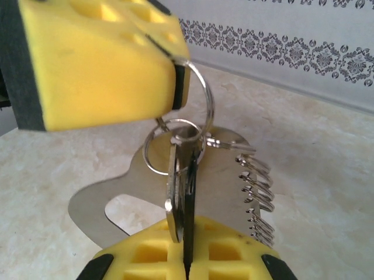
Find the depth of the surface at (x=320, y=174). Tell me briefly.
About 14.4 in.
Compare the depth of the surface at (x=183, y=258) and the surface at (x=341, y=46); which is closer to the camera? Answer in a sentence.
The surface at (x=183, y=258) is the nearer one.
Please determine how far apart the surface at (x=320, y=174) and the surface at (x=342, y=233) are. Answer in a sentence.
It comes to 3.8 in.
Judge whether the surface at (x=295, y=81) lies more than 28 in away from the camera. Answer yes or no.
no
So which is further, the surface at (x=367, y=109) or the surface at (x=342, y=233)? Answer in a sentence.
The more distant is the surface at (x=367, y=109).
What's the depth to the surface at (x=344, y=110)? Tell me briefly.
About 18.0 in from the camera.
